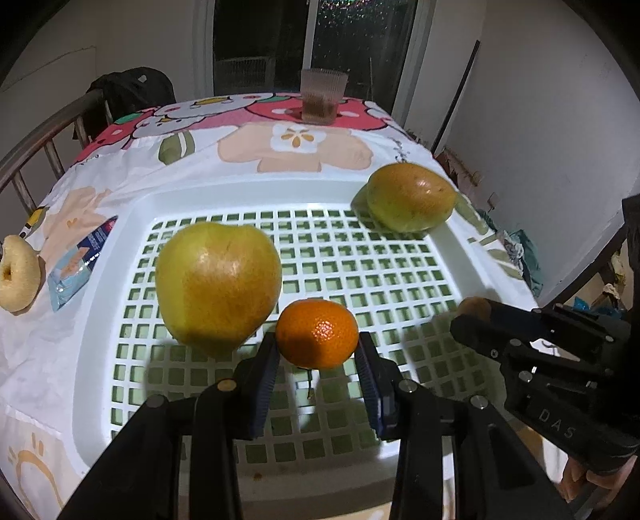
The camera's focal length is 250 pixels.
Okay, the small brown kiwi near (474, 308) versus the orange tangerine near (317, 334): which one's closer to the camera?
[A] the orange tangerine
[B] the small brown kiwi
[A]
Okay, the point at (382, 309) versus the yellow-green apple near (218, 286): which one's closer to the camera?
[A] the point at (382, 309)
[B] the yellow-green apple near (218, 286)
[B]
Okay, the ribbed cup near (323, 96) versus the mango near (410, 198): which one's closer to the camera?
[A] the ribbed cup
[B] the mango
[B]
